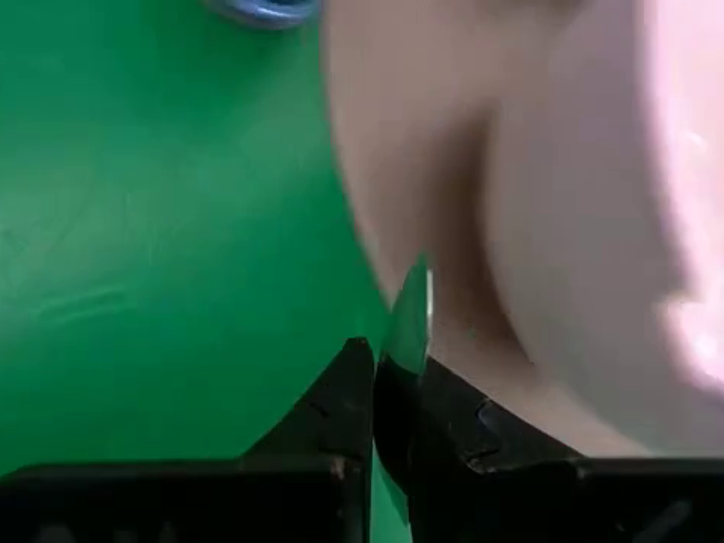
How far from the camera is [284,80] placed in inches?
6.91

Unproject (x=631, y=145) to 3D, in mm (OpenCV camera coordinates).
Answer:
(62, -29, 117)

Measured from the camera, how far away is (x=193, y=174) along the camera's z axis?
0.152 m

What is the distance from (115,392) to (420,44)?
184mm

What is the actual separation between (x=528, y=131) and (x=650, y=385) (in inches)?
3.12

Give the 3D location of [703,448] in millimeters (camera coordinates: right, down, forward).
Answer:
(89, 47, 131)

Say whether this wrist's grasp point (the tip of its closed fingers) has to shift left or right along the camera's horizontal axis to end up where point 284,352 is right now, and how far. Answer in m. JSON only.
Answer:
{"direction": "left", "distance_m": 0.030}

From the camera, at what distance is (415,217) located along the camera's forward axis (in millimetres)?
202

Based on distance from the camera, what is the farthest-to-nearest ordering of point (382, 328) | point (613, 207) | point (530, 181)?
point (382, 328)
point (530, 181)
point (613, 207)

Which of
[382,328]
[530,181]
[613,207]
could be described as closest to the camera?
[613,207]

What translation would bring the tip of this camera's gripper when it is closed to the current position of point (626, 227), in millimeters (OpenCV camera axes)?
(60, -31, 11)

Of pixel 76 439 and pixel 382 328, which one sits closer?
pixel 76 439

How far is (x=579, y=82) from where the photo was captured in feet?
0.433

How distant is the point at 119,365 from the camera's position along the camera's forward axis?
0.436 ft

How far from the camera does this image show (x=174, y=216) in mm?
147

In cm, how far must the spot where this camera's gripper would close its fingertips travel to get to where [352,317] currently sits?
6.9

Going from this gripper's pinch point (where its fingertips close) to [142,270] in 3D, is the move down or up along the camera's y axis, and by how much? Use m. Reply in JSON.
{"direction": "up", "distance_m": 0.020}

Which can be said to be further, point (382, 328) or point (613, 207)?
point (382, 328)

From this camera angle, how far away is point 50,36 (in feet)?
0.439

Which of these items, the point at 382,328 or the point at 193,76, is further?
the point at 382,328

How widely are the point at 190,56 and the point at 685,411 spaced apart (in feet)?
0.577

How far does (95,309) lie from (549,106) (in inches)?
5.52

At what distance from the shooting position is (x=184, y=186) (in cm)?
15.0

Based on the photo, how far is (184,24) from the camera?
0.157m

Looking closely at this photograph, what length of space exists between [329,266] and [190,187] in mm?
55

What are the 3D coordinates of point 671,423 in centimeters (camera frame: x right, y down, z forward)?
(8.2, 4.0, 13.3)

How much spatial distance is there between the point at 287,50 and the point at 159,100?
5.4 centimetres
